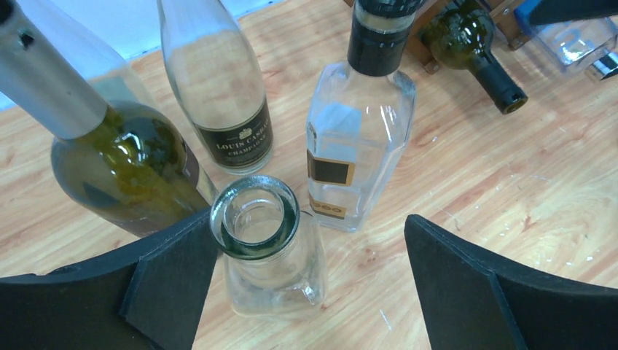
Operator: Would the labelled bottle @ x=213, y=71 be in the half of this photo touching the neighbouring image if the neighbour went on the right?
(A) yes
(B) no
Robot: (B) no
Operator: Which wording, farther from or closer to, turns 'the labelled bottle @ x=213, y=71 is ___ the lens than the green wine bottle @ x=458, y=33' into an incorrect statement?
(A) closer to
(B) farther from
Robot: (B) farther from
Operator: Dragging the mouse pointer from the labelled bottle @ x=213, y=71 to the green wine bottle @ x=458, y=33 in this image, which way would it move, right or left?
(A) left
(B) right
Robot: (B) right
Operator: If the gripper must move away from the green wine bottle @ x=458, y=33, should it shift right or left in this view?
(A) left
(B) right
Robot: (A) left
